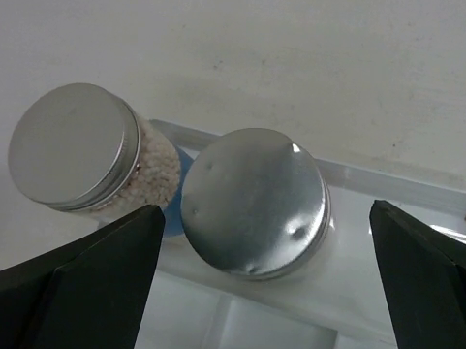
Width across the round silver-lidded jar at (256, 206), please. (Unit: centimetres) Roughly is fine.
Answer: That'd be about 6 cm.
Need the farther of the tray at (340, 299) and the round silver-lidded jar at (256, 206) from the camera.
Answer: The tray, by depth.
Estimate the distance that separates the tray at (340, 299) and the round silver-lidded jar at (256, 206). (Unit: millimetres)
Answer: ~156 mm
